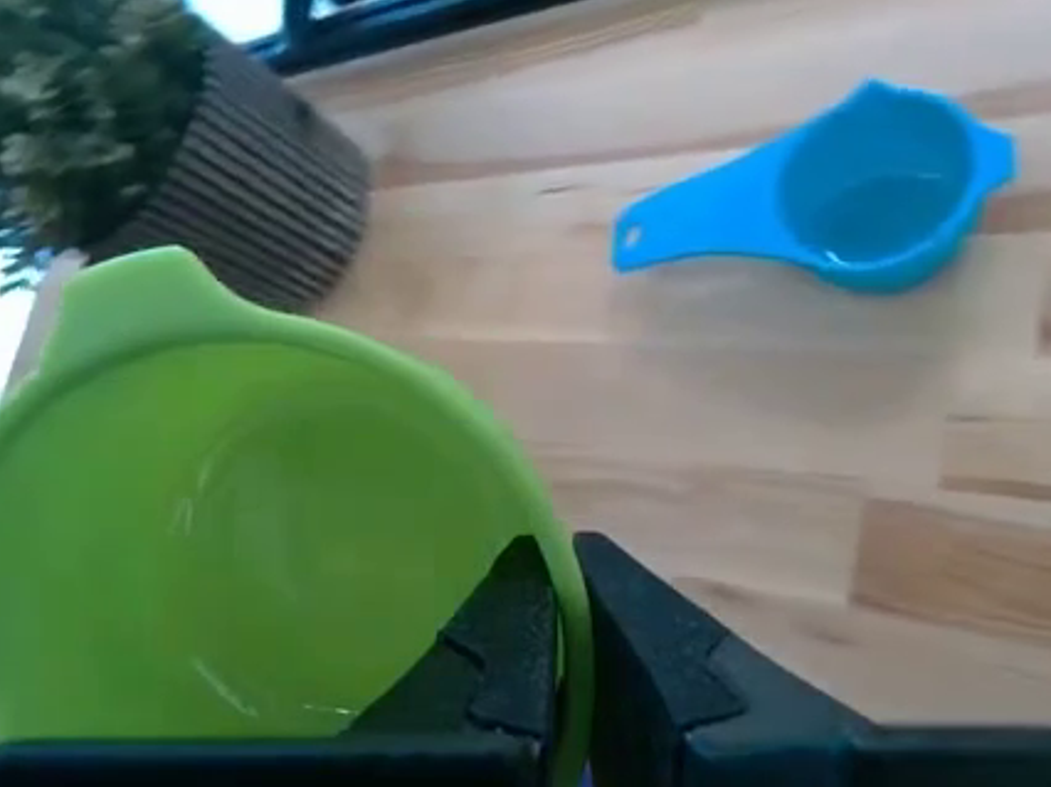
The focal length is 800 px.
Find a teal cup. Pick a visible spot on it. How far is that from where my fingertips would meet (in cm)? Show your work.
Where the fingertips would meet: pixel (567, 569), depth ~ 10.9 cm
Teal cup: pixel (844, 188), depth ~ 28.3 cm
Ahead = object depth - fingertip depth = 28.3 - 10.9 = 17.4 cm
Right of the fingertips ~ 11.6 cm
Down from the fingertips ~ -10.5 cm
Total distance = sqrt(ahead**2 + right**2 + down**2) = sqrt(17.4**2 + 11.6**2 + (-10.5)**2) = 23.4 cm
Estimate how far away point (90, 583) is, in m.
0.12
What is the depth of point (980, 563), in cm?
25.0
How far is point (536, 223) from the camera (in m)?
0.39
